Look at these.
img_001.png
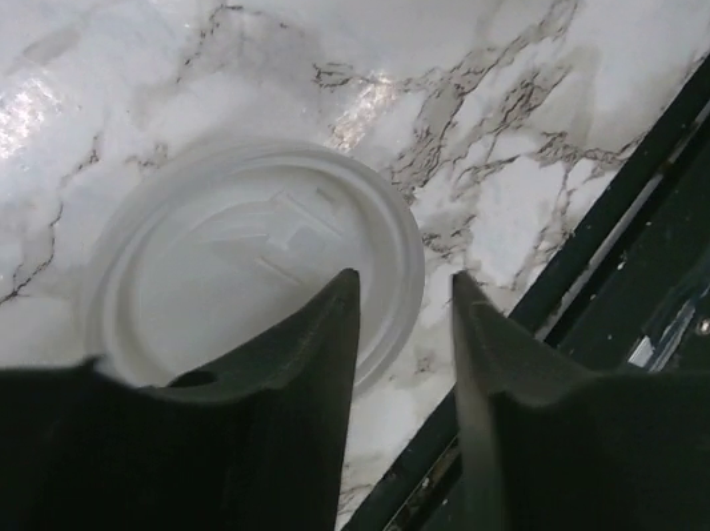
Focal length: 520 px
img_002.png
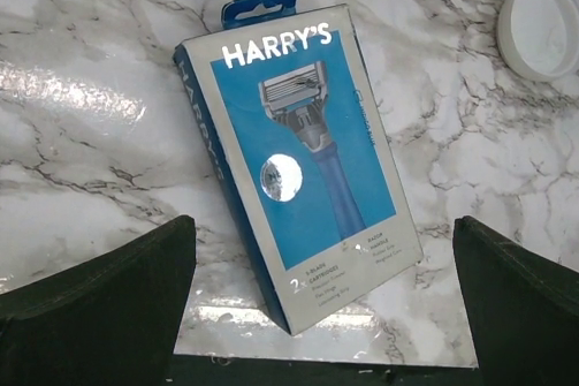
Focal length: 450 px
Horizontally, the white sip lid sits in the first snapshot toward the left.
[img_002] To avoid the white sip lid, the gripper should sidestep left.
